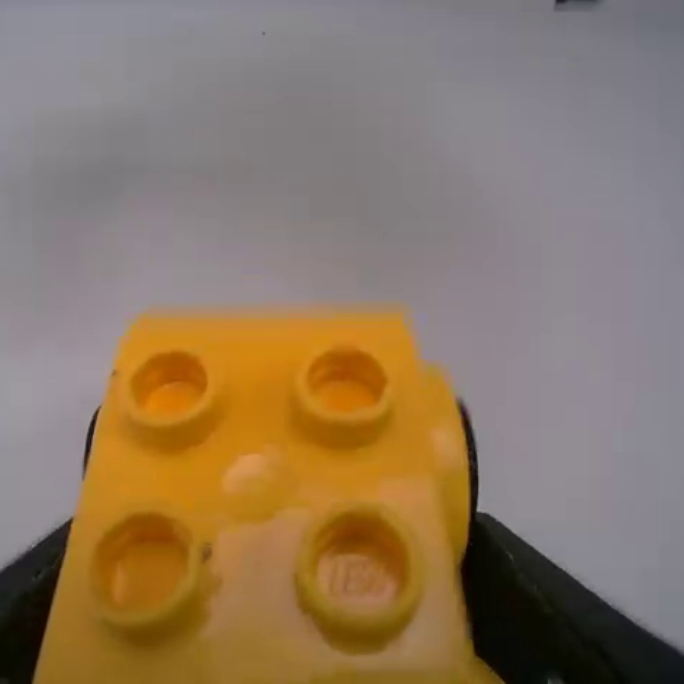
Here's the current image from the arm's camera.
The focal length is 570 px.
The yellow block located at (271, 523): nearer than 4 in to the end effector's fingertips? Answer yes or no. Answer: Yes.
